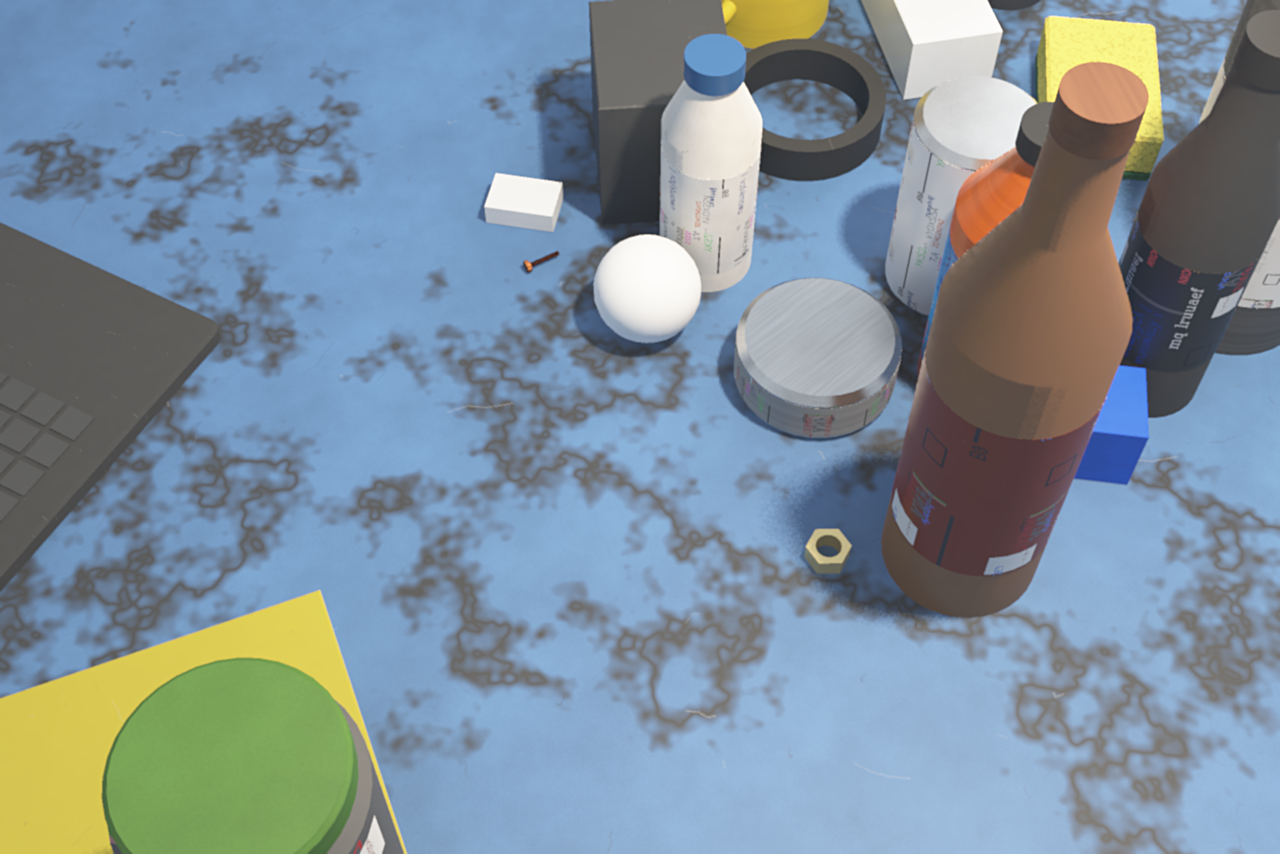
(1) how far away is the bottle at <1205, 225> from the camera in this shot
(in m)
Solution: 0.712 meters.
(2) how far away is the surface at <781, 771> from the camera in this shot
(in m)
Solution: 0.714 meters.
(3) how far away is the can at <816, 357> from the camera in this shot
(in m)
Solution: 0.805 meters.
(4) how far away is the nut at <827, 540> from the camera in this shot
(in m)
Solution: 0.778 meters.
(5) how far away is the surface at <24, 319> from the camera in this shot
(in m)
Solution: 0.850 meters.
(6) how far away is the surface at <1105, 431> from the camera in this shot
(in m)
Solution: 0.769 meters.
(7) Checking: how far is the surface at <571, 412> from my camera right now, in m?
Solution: 0.829 meters.
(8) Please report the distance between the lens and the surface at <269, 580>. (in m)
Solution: 0.771 meters.
